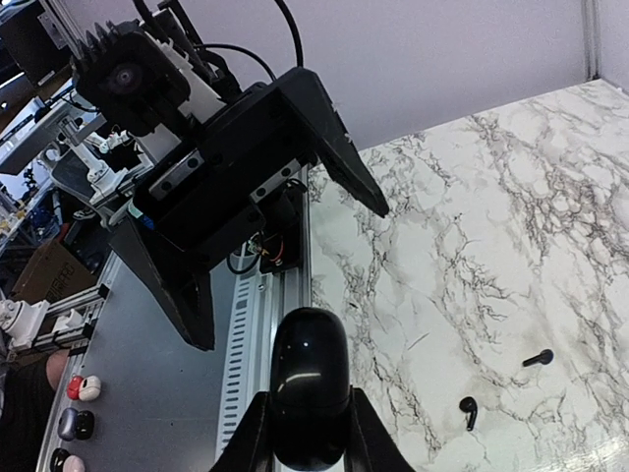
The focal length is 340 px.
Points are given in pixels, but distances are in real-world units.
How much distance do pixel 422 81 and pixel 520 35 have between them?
252 mm

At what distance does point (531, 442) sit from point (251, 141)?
1.086 feet

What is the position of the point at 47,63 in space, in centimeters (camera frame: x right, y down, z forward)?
(-62.9, -41.4, 58.4)

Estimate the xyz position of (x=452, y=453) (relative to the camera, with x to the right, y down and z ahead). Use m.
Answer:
(0.133, 0.200, 0.243)

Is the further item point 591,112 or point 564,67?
point 564,67

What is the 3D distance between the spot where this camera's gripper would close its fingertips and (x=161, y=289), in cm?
8.2

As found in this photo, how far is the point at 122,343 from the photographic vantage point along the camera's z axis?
540mm

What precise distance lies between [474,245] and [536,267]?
86 millimetres

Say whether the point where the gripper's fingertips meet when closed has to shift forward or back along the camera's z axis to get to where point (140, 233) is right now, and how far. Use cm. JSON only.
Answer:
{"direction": "forward", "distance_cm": 5.9}

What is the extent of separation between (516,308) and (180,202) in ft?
1.11

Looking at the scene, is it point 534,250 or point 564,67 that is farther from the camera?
point 564,67

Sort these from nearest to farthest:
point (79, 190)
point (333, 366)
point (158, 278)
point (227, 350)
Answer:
point (333, 366), point (158, 278), point (227, 350), point (79, 190)

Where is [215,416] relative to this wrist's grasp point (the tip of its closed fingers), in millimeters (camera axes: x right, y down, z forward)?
(-114, 177, 278)

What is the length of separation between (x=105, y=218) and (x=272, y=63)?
3.623 ft

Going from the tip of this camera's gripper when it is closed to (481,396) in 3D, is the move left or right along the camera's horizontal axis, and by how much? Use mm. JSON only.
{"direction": "right", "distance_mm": 166}

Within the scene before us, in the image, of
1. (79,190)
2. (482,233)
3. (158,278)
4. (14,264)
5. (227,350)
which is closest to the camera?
(158,278)

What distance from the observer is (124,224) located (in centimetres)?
15.5

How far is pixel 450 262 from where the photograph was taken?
39.0cm

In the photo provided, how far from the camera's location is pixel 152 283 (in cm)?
14.0

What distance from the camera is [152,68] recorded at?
4.72 inches

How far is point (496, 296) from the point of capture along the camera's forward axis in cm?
33.2

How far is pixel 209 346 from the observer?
0.14 meters

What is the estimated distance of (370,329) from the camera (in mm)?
375

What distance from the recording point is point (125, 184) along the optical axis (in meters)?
1.15

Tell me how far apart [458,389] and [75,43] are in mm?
847

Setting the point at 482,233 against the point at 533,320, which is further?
the point at 482,233

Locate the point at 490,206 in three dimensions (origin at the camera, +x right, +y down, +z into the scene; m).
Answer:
(0.255, -0.038, 0.420)
